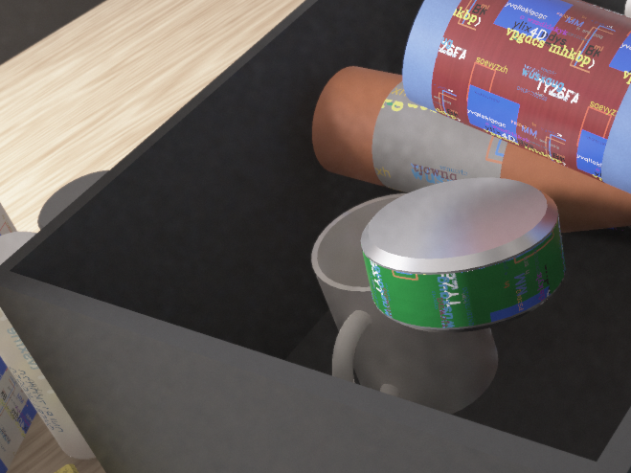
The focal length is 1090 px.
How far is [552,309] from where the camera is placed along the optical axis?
1.966 feet

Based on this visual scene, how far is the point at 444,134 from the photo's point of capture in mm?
534

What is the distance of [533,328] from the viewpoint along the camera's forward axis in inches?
23.32

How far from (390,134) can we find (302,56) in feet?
0.272

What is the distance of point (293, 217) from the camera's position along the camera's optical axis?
620 millimetres

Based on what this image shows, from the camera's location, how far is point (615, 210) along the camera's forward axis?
498 millimetres

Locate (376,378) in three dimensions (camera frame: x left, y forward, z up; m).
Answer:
(-0.031, 0.556, -0.072)

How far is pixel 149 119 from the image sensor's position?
37.35 inches

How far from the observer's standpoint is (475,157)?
52.4 cm

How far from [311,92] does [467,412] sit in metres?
0.197

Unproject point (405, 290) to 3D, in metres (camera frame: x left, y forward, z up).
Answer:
(-0.037, 0.448, -0.022)

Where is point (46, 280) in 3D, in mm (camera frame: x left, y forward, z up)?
(123, 497, -20)

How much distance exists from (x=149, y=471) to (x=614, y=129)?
0.855ft

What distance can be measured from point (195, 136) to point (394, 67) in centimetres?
16.7

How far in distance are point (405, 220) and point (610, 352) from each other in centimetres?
15.6

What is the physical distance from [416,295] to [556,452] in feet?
0.474

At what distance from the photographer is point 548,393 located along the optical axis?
1.814 ft

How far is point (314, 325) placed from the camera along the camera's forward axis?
651 mm
